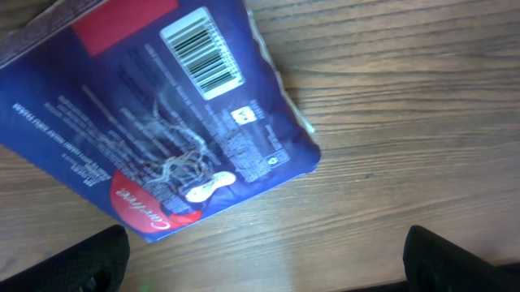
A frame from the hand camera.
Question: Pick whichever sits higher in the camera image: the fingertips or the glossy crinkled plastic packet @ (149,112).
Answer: In the camera image, the glossy crinkled plastic packet @ (149,112) appears higher than the fingertips.

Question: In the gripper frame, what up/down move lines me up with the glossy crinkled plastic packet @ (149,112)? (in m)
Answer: The gripper should go 0.037 meters up.

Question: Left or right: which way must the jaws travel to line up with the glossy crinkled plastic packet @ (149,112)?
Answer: Looks like left.

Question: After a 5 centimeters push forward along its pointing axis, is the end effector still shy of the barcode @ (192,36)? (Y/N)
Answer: N

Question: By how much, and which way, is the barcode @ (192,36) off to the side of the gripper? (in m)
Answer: Around 0.024 meters left.

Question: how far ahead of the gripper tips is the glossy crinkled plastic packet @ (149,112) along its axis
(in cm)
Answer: Close to 3.5 centimeters.

